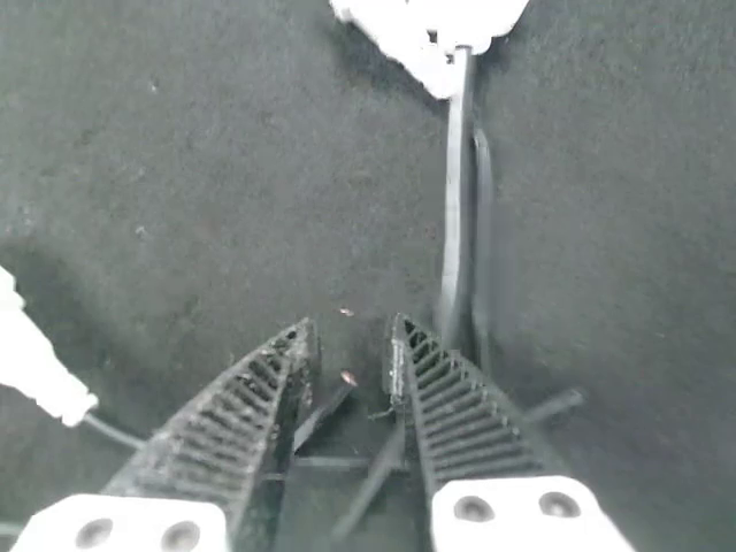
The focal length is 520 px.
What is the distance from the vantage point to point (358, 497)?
0.141 meters

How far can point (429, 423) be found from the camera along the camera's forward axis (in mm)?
95

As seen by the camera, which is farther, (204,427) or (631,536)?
(631,536)

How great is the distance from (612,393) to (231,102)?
5.17 inches

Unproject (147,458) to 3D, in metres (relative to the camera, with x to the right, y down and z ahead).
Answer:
(-0.036, 0.032, 0.088)

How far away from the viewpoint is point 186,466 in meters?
0.087

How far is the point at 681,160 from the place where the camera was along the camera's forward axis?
147 millimetres

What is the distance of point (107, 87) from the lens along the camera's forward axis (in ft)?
0.471

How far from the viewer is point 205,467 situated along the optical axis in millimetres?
86

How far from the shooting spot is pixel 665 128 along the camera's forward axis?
147mm

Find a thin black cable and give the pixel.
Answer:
(458, 207)

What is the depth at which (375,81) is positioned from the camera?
14.6 cm

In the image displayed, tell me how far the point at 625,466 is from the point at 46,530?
13.7 centimetres

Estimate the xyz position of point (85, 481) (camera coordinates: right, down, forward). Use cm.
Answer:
(-7.3, 5.6, 13.8)

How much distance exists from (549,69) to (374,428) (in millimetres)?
111

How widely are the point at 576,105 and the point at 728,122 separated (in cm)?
4.4
